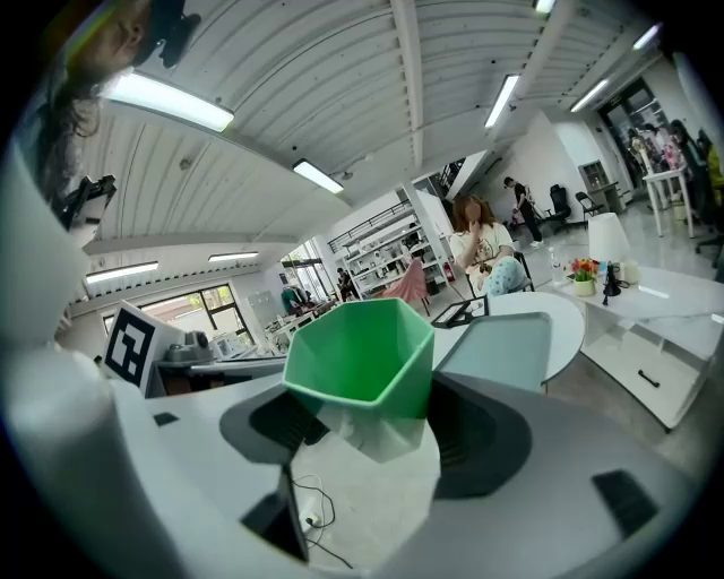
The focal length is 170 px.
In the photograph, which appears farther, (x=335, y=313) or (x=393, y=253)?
(x=393, y=253)

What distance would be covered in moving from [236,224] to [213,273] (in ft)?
7.41

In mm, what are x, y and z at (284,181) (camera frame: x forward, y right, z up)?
(2297, -1290, 1692)

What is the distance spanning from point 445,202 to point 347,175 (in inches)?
186.91

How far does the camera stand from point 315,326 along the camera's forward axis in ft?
0.30

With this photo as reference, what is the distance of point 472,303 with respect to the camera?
0.65 m

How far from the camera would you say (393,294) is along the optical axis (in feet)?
8.36

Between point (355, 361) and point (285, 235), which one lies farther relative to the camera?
point (285, 235)

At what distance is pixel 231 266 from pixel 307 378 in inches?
227.95

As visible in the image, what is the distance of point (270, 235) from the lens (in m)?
3.71

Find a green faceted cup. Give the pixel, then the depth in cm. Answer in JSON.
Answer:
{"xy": [359, 350], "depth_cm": 10.1}

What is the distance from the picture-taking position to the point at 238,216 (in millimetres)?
2503

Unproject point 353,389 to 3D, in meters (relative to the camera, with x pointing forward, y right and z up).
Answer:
(0.102, -0.008, -0.066)

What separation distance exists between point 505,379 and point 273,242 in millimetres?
4459

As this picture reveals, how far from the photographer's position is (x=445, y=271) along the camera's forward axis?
11.624 feet

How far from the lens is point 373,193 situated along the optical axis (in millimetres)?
3824

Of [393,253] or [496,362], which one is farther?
[393,253]

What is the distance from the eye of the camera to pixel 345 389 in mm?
99
